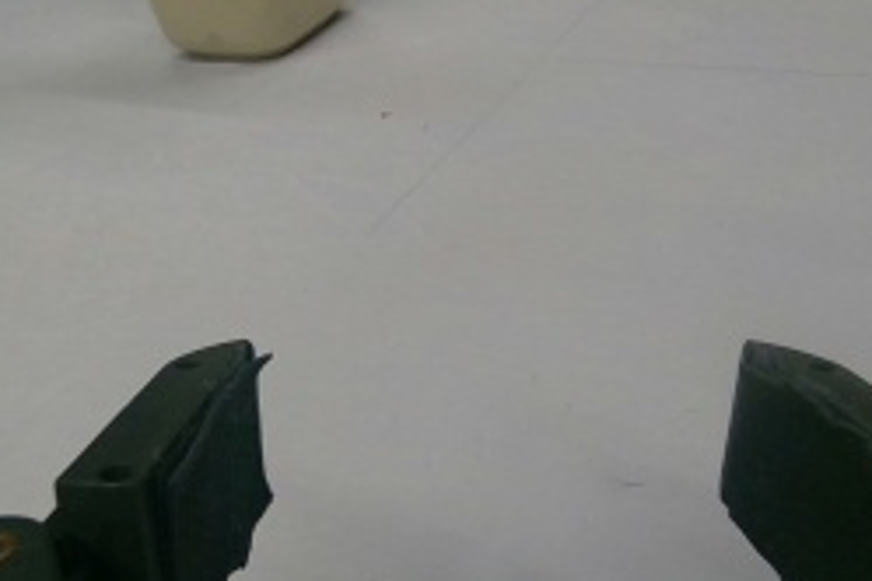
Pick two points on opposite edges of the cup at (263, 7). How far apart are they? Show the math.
Physical size ≈ 9.3 cm
Endpoints: (152, 7), (344, 7)
Size in pixels = 344 − 152 = 192 px
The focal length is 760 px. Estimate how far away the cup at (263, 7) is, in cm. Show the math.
Depth = focal length × physical size / size in pixels = 760 × 9.3 / 192 = 36.8 cm
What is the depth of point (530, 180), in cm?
24.7
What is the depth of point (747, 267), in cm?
19.8
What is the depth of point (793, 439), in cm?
8.6
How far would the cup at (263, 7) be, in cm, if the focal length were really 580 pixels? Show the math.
Depth = focal length × physical size / size in pixels = 580 × 9.3 / 192 = 28.1 cm
